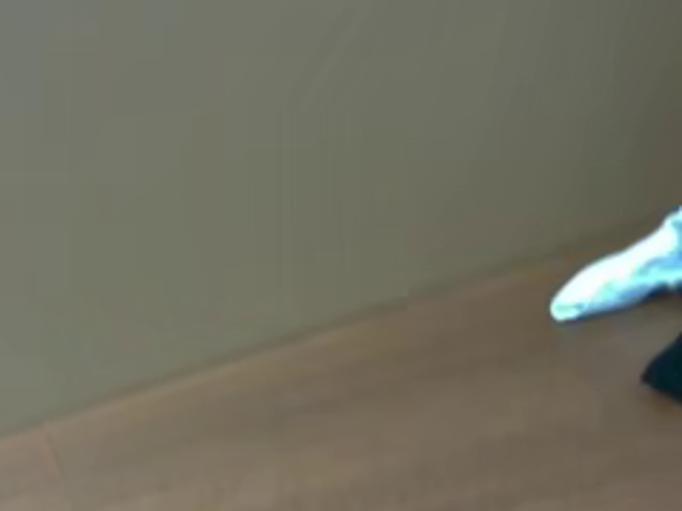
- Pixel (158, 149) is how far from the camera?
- 583 millimeters
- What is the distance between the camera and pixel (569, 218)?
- 630 millimeters
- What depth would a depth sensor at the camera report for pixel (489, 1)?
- 567 millimeters
